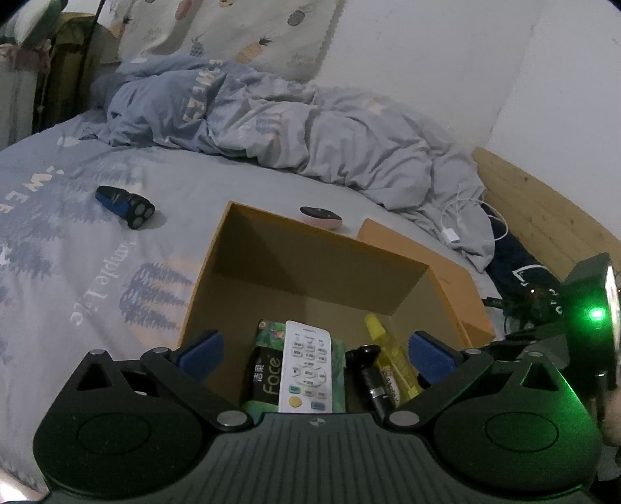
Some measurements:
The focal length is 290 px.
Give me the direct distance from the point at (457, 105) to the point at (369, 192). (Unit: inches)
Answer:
36.1 inches.
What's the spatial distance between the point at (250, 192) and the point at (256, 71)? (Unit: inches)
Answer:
31.4 inches.
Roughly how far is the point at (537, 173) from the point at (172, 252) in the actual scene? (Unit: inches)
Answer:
57.6 inches.
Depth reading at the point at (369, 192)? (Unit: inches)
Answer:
37.9 inches.
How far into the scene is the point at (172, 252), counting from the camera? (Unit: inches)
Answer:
15.4 inches.
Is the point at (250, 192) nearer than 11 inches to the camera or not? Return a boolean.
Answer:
False
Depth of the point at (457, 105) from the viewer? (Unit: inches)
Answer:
50.6 inches.
